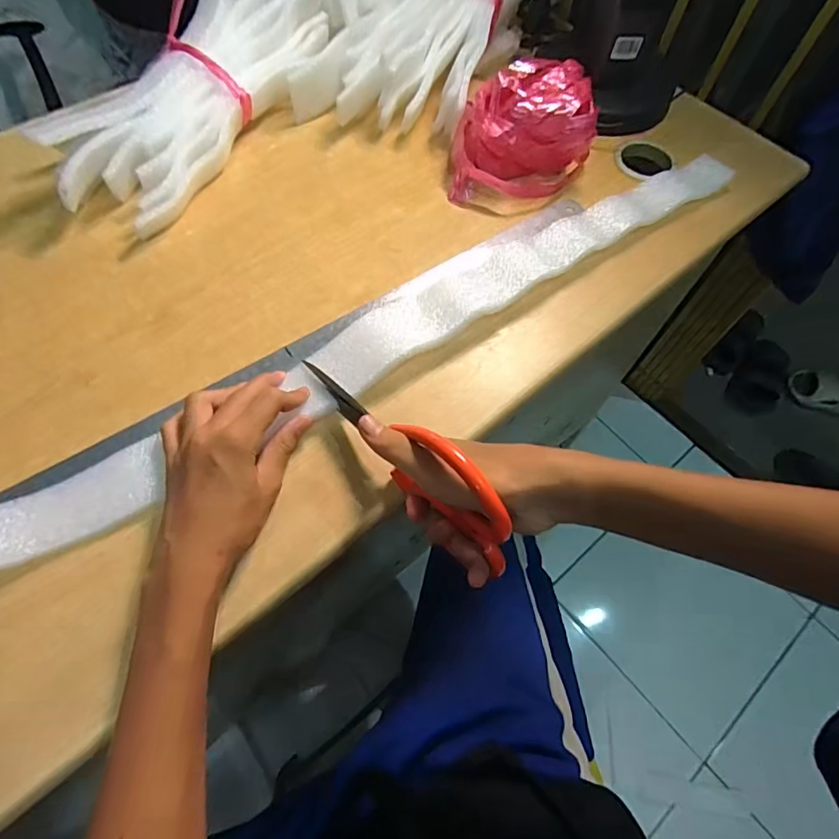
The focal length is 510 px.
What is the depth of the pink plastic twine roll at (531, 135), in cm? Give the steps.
Opposite edges: (519, 59), (519, 211)
Physical size across the line of sight ~ 14.9 cm
Apparent size = 211 - 59 = 152 px
Depth = focal length * physical size / apparent size = 510 * 14.9 / 152 = 50.0 cm
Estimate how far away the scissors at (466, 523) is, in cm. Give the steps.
Opposite edges: (305, 359), (502, 545)
Physical size across the line of sight ~ 18.2 cm
Apparent size = sqrt((502 - 305)**2 + (545 - 359)**2) = 271 px
Depth = focal length * physical size / apparent size = 510 * 18.2 / 271 = 34.3 cm
